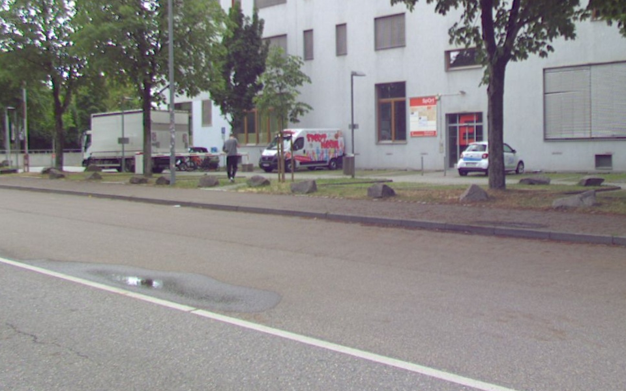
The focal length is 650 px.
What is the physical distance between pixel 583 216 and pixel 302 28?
32.6 meters

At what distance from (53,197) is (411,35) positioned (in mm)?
21325

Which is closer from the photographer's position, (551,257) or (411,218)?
(551,257)

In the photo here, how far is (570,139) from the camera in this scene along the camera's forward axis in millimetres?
29589

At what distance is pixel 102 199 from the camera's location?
20370 mm

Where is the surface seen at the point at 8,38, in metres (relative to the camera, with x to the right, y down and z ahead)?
(-13.72, -7.00, 30.58)

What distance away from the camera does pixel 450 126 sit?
113ft

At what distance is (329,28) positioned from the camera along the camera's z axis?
4008 centimetres

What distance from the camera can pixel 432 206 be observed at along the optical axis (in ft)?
46.4

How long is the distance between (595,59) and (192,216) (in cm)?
2129

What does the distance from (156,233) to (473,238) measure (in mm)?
5667

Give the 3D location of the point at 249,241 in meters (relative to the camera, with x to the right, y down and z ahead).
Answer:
(-1.01, 0.71, 10.74)

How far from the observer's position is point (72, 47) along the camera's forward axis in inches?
1185

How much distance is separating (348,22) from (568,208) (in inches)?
1127

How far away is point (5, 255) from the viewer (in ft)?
33.4

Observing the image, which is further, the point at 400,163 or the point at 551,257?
the point at 400,163

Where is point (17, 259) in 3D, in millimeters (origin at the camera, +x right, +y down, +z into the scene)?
(-4104, 851, 9669)

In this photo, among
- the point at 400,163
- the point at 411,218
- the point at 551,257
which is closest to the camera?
the point at 551,257

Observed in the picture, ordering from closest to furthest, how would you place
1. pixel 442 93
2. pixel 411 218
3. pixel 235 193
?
pixel 411 218 → pixel 235 193 → pixel 442 93

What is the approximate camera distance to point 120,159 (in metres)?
38.2

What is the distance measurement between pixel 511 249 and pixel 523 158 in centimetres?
2342

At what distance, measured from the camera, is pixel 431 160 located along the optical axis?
35.2 metres

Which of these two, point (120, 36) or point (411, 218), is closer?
point (411, 218)
